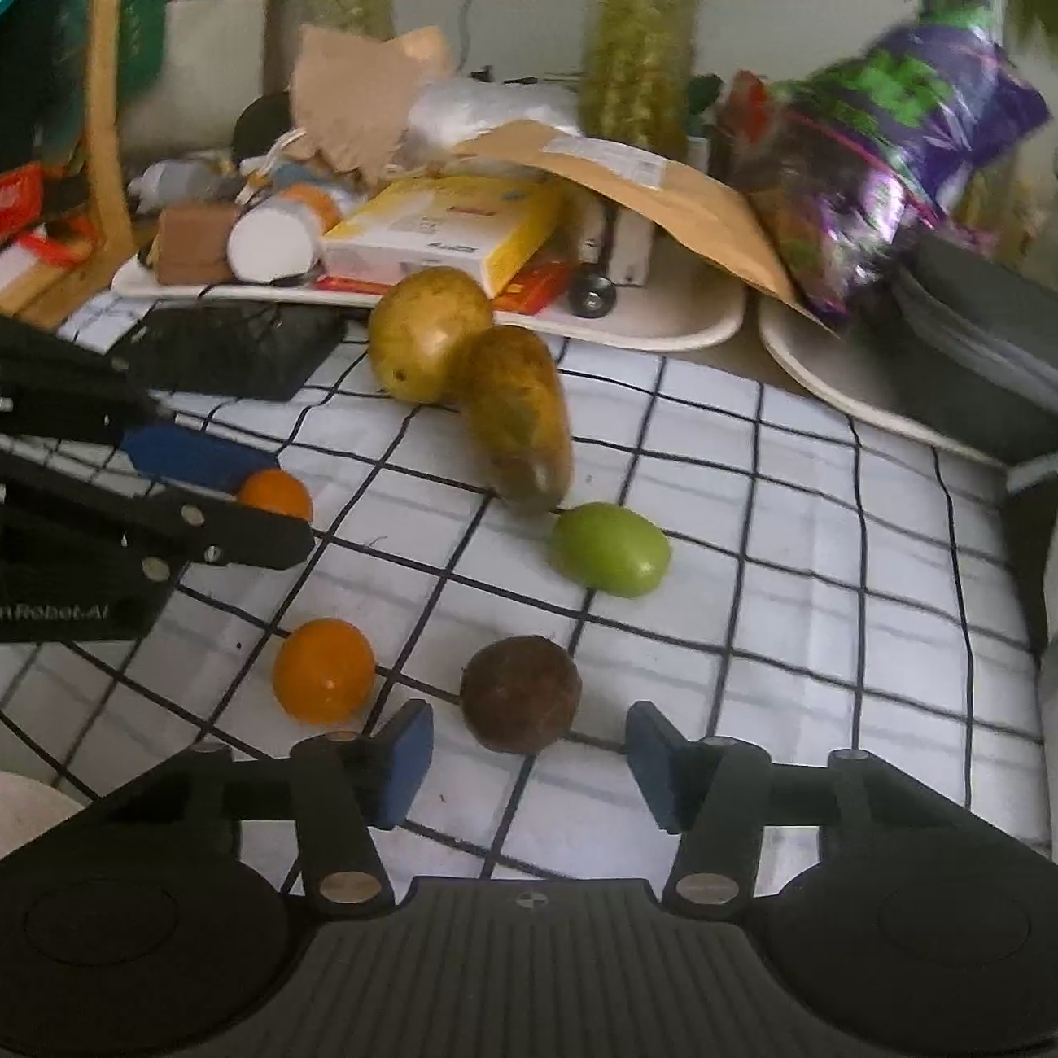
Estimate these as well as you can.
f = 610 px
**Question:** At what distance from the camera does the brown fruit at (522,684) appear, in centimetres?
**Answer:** about 15.3 cm

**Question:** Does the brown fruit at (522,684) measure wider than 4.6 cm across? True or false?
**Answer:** false

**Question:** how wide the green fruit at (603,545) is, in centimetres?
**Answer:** about 2.6 cm

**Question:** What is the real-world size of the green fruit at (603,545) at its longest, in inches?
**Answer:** about 1.5 in

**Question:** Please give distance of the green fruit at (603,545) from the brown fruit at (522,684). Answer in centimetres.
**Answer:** about 5.2 cm

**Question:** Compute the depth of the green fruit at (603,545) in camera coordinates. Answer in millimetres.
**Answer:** about 183 mm

